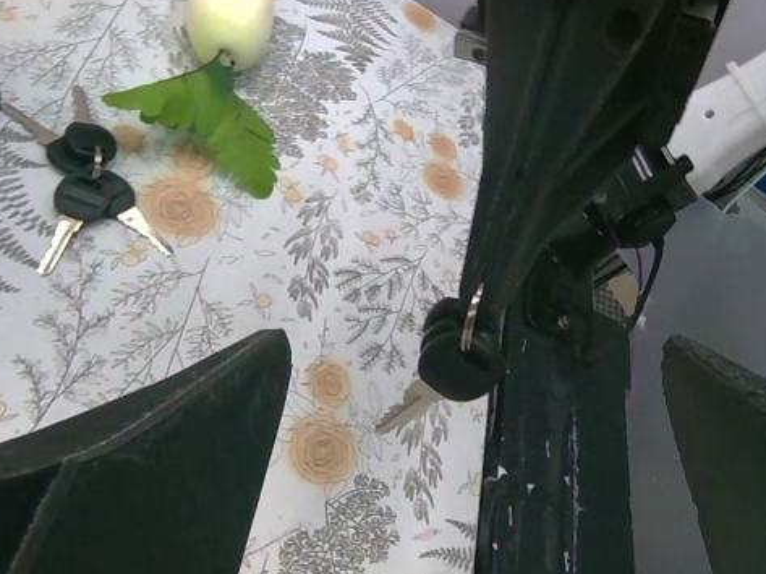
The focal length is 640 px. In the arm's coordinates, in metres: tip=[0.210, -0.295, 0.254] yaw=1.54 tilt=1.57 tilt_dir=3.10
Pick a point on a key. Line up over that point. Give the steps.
Key: pixel (80, 198)
Spot straight below the gripper: (213, 565)
Gap right in the image ≈ -0.121 m
Gap up in the image ≈ 0.168 m
Image right, in the arm's axes = (cos(yaw), sin(yaw)) = (cos(1.54), sin(1.54)) = (0.031, 1.000)
Image up, in the arm's axes = (-sin(yaw), cos(yaw)) = (-1.000, 0.031)
Move = gap right × image right + gap up × image up = -0.121 × (0.031, 1.000) + 0.168 × (-1.000, 0.031) = (-0.172, -0.116) m
Target = tip + move = (0.210, -0.295) + (-0.172, -0.116) = (0.038, -0.411) m
Length of the move = √((-0.172)² + (-0.116)²) = 0.207 m
Lined up before moving (within 0.02 m)? 0.207 ≥ 0.02, so no
